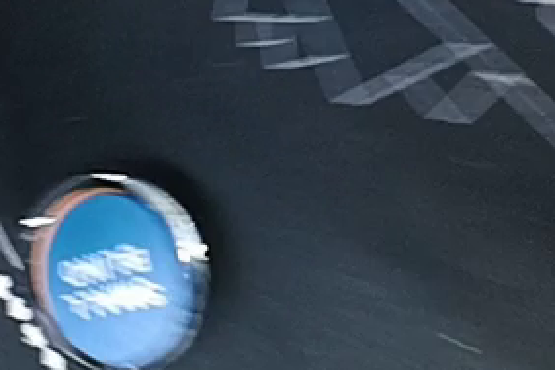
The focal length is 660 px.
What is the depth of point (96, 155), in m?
0.203
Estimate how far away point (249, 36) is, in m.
0.180
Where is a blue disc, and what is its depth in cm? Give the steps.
Position in the image: (122, 294)
Endpoints: (76, 203), (156, 365)
Apparent span = √((156 - 76)² + (365 - 203)²) = 181 px
Actual span ≈ 5.0 cm
Distance = focal length · actual span / apparent span = 660 · 5.0 / 181 = 18.2 cm
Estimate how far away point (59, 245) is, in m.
0.187
